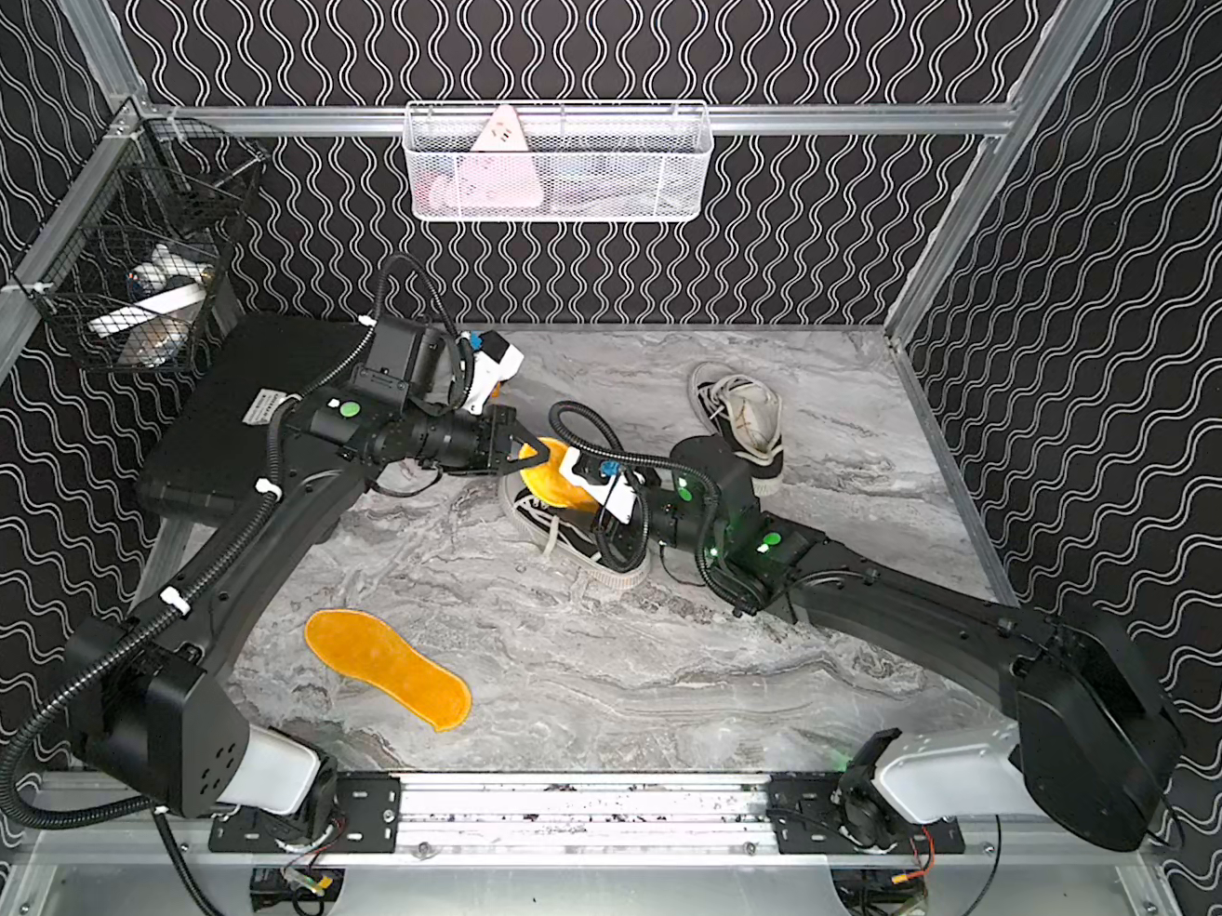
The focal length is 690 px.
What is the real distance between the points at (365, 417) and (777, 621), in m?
0.398
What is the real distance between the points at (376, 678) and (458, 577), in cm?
16.2
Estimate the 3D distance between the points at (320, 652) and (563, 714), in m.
0.309
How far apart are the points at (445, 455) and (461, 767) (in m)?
0.393
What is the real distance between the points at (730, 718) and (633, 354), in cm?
59.6
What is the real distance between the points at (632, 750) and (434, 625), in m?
0.285
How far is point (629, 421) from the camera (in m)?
1.102
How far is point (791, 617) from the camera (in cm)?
60.1
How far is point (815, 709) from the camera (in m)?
0.834
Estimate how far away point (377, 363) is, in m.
0.607
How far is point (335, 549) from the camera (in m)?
0.966
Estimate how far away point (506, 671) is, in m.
0.863
